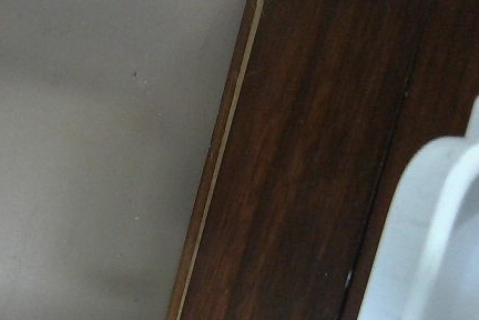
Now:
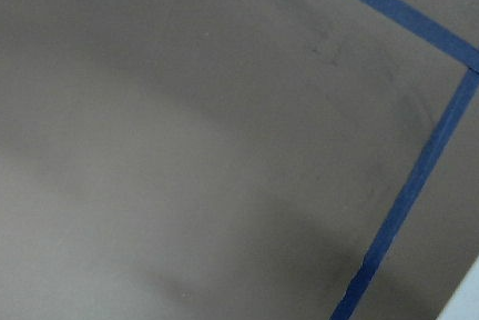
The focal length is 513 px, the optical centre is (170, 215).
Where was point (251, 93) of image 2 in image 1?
out of view
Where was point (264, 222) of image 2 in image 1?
out of view
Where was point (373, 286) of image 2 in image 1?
out of view
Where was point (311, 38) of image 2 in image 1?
out of view
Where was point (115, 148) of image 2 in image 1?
out of view
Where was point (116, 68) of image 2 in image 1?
out of view
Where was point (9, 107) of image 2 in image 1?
out of view
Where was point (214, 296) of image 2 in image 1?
out of view
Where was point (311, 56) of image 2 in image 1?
out of view
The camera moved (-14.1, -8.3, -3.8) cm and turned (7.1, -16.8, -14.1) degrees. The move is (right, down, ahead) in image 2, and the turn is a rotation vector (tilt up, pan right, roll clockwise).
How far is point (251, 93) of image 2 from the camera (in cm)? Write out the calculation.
In image 1: out of view, so can't triangulate
Depth ≈ 24.8 cm
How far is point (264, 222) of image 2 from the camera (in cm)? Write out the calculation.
In image 1: out of view, so can't triangulate
Depth ≈ 25.9 cm
